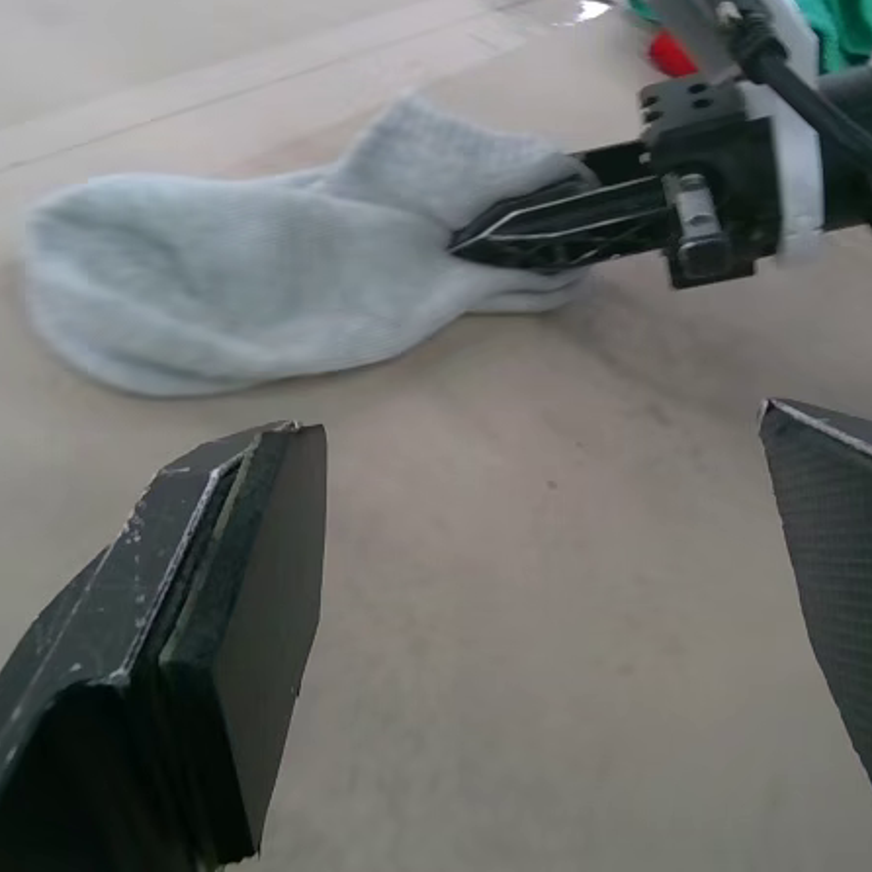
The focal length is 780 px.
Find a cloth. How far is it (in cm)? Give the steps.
Pixel: (174, 286)
Edges: (31, 324), (491, 204)
Span in pixels = √((491 − 31)² + (324 − 204)²) = 475 px
Actual span ≈ 14.9 cm
Depth = focal length × actual span ÷ span in pixels = 780 × 14.9 ÷ 475 = 24.5 cm
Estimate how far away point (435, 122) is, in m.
0.262
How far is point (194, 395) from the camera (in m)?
0.222
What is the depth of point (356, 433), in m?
0.228
